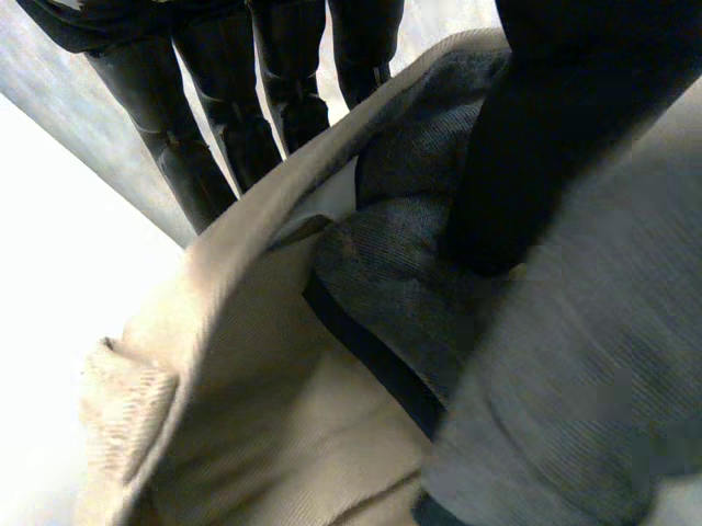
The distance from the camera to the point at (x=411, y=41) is 48 cm.
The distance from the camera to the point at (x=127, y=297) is 44 cm.
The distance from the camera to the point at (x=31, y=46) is 43 cm.
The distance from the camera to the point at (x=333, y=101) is 48 cm.
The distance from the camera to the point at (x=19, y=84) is 44 cm.
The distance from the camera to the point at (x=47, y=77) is 44 cm.
